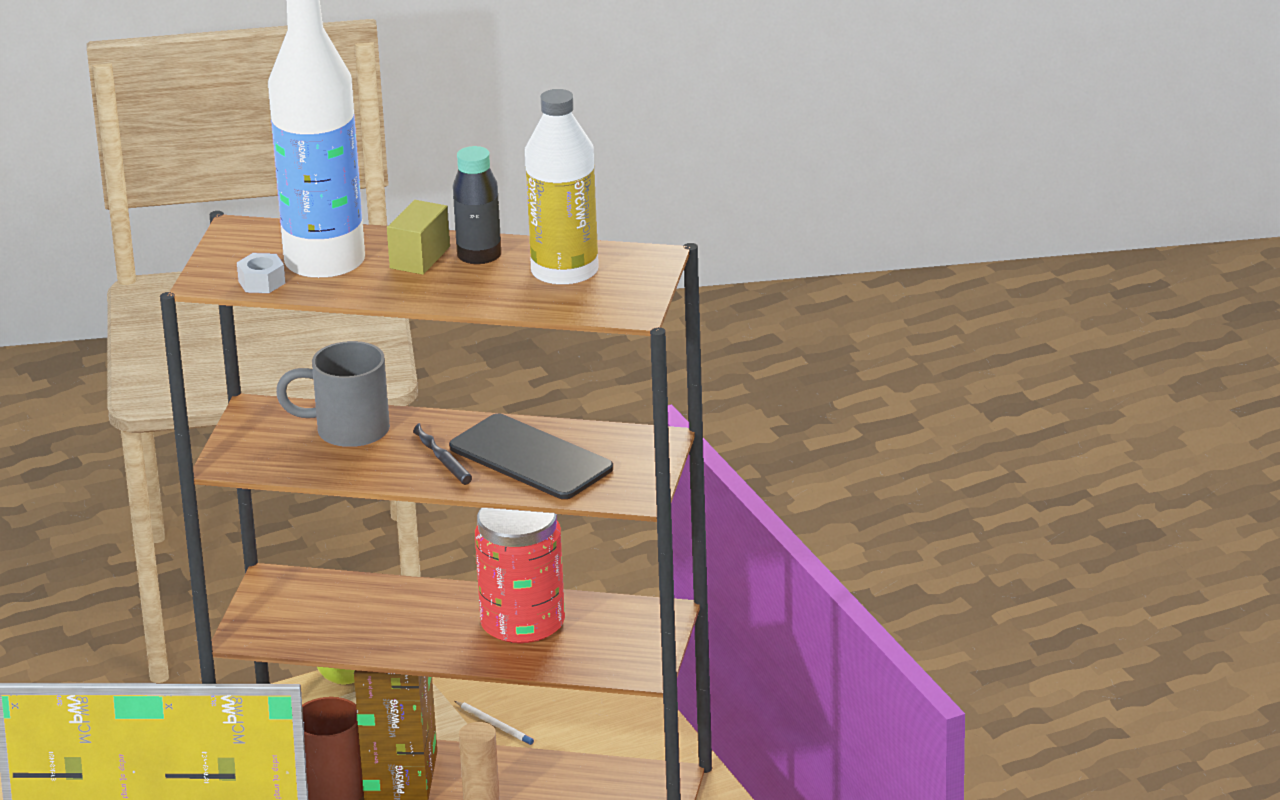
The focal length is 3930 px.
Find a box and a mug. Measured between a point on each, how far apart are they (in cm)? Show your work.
Box: at (396, 735), depth ≈ 392.3 cm
Mug: at (332, 749), depth ≈ 392.8 cm
Offset in the image plane ≈ 6.6 cm
Depth offset = 392.8 − 392.3 = 0.5 cm
Total distance = √(offset in the image plane² + depth offset²) = √(6.6² + 0.5²) = 6.6 cm
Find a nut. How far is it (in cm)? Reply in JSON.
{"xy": [261, 273], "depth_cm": 363.7}
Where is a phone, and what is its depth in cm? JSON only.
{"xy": [531, 456], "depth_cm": 375.1}
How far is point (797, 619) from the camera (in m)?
4.013
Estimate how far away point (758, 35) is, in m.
6.514
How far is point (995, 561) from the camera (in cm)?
598.8
